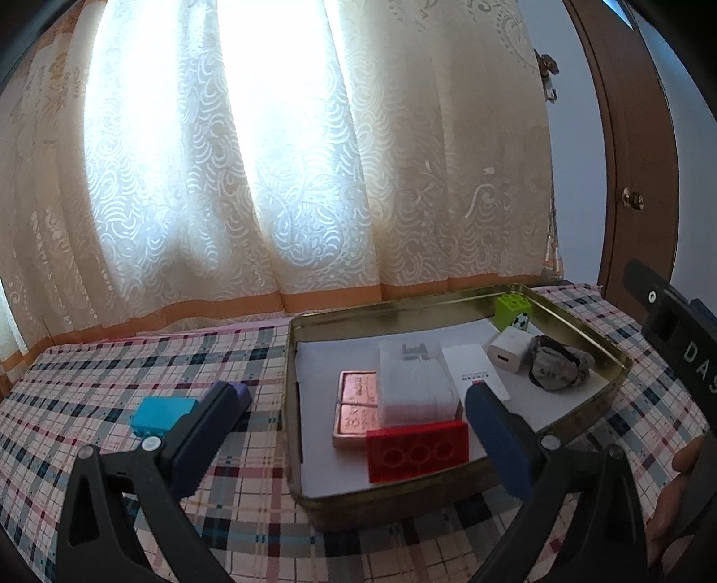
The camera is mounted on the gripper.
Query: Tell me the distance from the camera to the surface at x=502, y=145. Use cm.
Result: 29.7 cm
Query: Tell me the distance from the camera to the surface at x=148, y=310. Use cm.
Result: 35.5 cm
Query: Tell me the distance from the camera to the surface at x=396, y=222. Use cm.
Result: 35.1 cm
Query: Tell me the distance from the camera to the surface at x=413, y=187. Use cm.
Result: 32.8 cm
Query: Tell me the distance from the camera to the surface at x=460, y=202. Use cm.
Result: 34.0 cm
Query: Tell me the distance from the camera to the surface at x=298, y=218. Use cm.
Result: 32.5 cm
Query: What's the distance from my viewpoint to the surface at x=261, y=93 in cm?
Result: 24.4 cm
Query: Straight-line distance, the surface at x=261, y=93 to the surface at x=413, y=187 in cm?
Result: 23.2 cm
